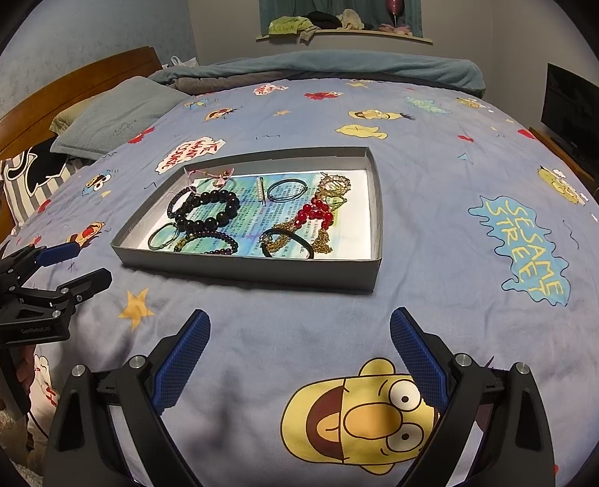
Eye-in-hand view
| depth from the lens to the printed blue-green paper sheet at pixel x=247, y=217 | 10.4 inches |
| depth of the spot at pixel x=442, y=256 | 7.4 inches |
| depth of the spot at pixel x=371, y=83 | 31.9 inches |
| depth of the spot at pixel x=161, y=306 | 7.7 inches |
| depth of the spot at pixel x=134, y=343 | 6.9 inches |
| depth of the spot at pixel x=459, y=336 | 5.1 inches |
